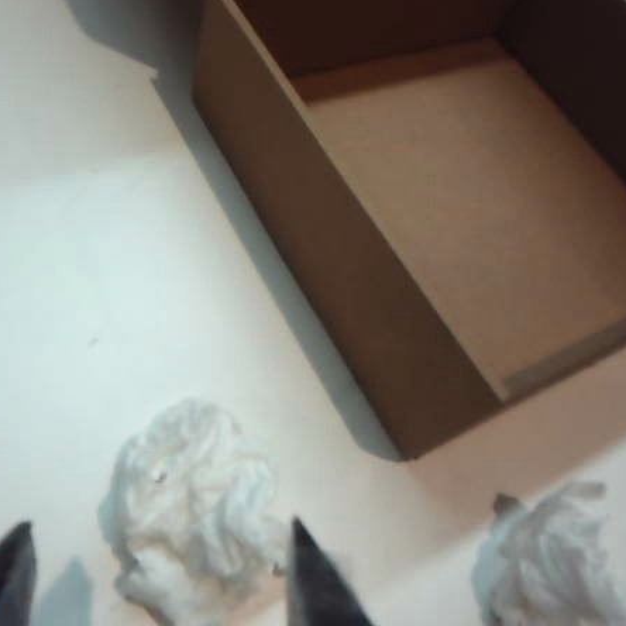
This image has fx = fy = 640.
**How far is the box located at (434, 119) beyond where the jaws currently end, along the gripper axis? (in m)**
0.262

**Sideways move to line up with the box, please. (in m) Count right as positive.**
+0.114

